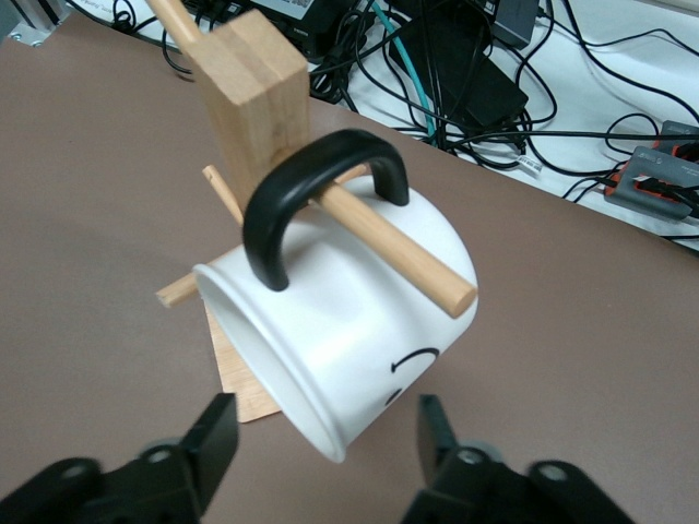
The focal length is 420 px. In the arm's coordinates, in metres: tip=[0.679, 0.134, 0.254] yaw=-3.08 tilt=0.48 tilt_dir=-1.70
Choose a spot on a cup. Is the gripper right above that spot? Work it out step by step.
Cup: pixel (350, 317)
Going straight down, the gripper lands at: (326, 426)
Offset right in the image: about 0.006 m
Offset up in the image: about 0.032 m
Image right, in the arm's axes = (cos(yaw), sin(yaw)) = (cos(-3.08), sin(-3.08)) = (-0.998, -0.062)
Image up, in the arm's axes = (-sin(yaw), cos(yaw)) = (0.062, -0.998)
Move = offset right * image right + offset up * image up = 0.006 * (-0.998, -0.062) + 0.032 * (0.062, -0.998) = (-0.004, -0.032) m
Goal = tip + move = (0.679, 0.134) + (-0.004, -0.032) = (0.675, 0.102) m
Distance to move = sqrt((-0.004)^2 + (-0.032)^2) = 0.032 m
Lined up (within 0.02 m)? 0.032 >= 0.02, so no
